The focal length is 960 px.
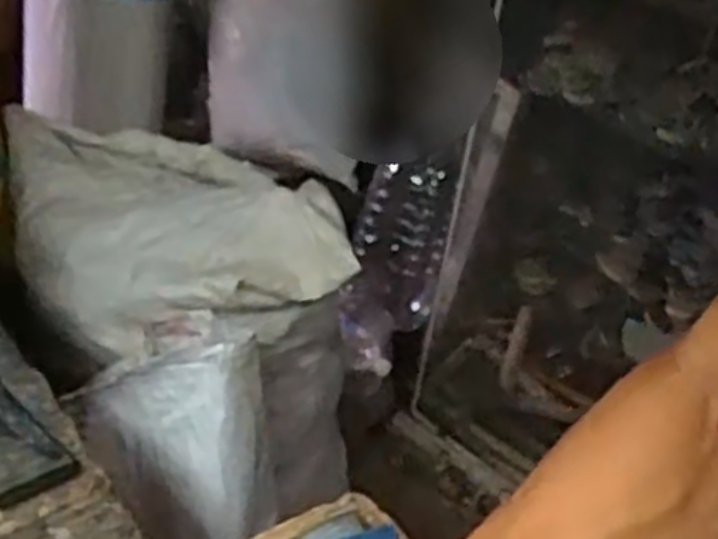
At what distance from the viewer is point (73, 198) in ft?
4.229

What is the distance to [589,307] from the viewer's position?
1762 millimetres

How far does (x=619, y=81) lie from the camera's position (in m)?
1.647

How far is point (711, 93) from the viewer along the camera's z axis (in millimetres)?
1531

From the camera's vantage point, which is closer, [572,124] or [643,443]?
[643,443]

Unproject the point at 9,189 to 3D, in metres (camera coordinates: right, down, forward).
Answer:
(-0.438, -0.100, 1.253)

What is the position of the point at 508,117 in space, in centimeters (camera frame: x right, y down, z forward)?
(27.8, -28.1, 175.3)

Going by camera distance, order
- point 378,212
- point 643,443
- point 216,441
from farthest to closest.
point 378,212, point 216,441, point 643,443

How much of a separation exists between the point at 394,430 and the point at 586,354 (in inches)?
16.53

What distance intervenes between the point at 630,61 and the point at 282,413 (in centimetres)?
86.5

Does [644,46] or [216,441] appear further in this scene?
[644,46]

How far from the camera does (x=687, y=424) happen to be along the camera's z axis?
35.8cm

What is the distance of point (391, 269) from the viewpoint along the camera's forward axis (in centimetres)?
183.7

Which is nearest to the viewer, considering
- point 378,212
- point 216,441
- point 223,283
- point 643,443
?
point 643,443

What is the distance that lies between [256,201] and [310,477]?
445 mm

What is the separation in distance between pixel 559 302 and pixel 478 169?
0.956 feet

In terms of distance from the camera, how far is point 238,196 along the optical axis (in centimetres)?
125.2

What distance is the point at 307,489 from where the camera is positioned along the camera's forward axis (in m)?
1.446

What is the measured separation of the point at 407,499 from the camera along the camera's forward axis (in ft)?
5.899

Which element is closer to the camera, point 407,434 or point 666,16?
point 666,16

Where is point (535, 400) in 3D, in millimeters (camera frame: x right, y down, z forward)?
(342, 253, 1818)

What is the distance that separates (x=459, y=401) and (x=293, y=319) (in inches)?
31.24

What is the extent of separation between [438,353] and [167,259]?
86.3cm
